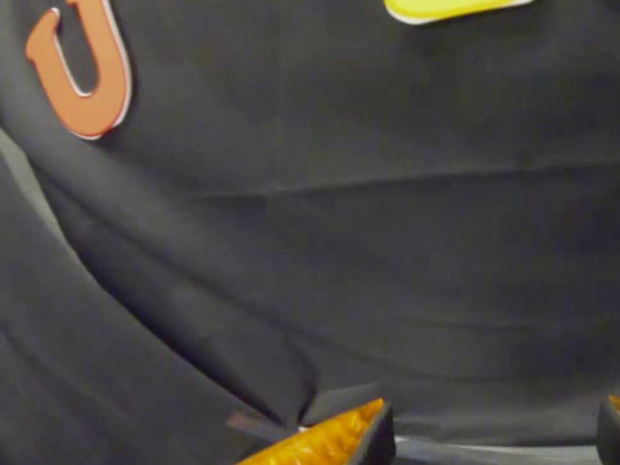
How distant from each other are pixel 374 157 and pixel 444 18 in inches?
6.69

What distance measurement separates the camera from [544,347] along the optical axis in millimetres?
478

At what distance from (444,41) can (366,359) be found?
24.02 inches

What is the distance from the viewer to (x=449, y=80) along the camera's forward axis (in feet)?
0.99

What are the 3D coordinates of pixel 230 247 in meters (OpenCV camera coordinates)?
(-0.132, 0.025, 0.661)

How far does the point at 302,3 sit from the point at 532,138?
247 mm

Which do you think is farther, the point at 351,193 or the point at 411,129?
the point at 351,193

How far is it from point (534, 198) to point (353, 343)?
0.46 m

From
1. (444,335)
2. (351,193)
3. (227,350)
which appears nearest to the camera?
(351,193)

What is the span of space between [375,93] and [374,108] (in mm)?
17

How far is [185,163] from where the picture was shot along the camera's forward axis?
0.55m

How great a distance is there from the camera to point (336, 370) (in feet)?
2.67

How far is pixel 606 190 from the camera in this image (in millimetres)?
293

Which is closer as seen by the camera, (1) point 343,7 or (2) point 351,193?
(1) point 343,7

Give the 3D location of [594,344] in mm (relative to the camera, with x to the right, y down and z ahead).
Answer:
(364, 178, 432)

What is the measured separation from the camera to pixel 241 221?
58.8cm

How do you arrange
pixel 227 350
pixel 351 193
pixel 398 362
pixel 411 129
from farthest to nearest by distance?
1. pixel 227 350
2. pixel 398 362
3. pixel 351 193
4. pixel 411 129

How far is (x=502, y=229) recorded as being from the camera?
0.38 metres

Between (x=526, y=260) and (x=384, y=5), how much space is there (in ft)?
1.08

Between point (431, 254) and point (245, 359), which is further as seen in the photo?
point (245, 359)

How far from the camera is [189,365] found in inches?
40.39

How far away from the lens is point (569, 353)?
0.47m

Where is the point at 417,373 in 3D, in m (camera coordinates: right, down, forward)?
(0.170, 0.278, 0.661)
